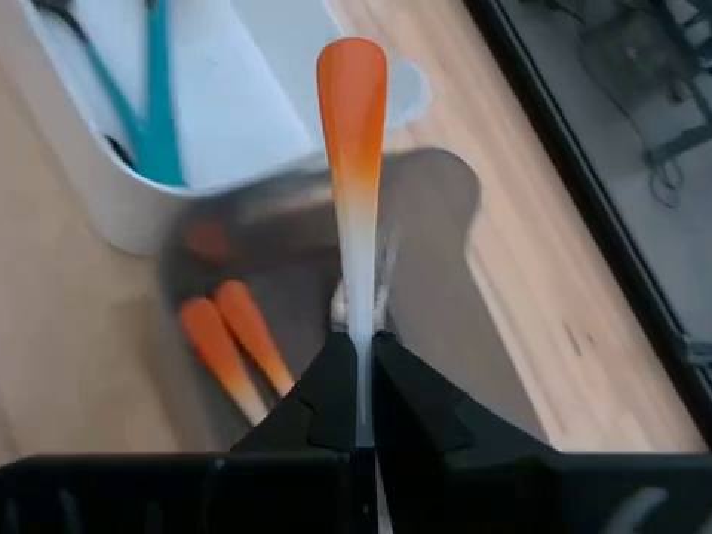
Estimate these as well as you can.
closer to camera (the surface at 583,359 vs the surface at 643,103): The surface at 583,359
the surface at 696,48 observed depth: 2.577 m
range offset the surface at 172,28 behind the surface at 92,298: 0.054 m
